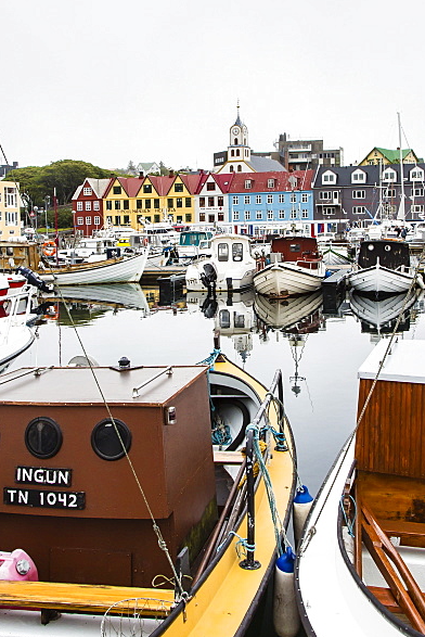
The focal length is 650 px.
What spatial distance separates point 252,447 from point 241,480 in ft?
4.03

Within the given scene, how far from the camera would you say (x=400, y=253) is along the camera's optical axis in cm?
4208

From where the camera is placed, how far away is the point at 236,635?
210 inches

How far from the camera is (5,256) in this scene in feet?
180

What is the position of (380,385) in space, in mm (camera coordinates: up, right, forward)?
(-679, 1712, 6655)

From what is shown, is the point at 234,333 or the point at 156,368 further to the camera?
the point at 234,333

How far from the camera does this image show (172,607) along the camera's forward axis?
5.21 m

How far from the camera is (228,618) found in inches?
218

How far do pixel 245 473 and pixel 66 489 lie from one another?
2.33 m

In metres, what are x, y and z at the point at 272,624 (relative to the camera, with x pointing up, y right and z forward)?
(-3.61, 0.72, 8.07)

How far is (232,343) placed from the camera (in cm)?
2860

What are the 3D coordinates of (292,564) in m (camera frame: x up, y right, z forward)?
(-2.53, 0.83, 6.96)

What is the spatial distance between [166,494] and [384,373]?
8.17ft

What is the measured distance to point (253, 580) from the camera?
6236mm

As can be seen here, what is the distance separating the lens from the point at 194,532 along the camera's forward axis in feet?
22.8

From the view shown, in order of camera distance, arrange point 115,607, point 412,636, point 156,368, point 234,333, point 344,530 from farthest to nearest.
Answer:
1. point 234,333
2. point 156,368
3. point 344,530
4. point 115,607
5. point 412,636

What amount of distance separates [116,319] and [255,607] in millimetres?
31823

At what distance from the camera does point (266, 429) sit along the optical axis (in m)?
9.65

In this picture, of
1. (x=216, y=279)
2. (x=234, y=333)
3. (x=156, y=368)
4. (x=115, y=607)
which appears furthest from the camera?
(x=216, y=279)

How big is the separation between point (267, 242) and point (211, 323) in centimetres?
3952

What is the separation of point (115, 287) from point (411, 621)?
50.0 metres

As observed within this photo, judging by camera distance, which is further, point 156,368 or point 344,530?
point 156,368

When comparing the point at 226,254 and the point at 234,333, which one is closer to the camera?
the point at 234,333
